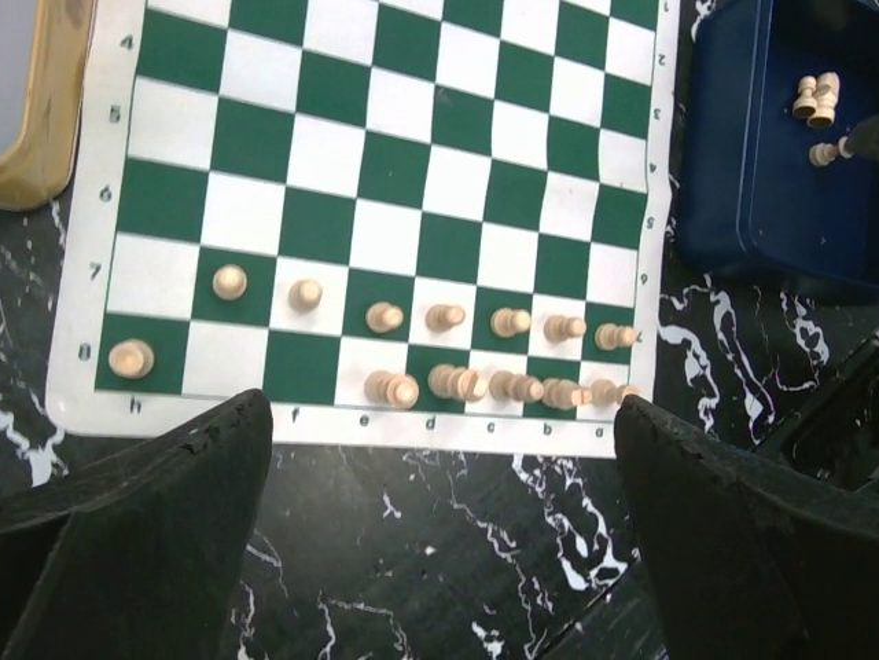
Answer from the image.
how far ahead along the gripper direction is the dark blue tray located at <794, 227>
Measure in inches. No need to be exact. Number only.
10
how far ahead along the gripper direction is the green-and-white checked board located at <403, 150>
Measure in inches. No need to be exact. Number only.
8
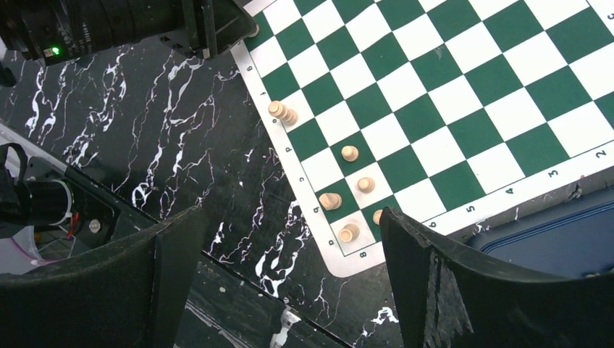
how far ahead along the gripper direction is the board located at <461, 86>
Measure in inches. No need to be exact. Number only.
7
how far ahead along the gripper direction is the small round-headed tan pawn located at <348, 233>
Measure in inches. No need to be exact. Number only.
3
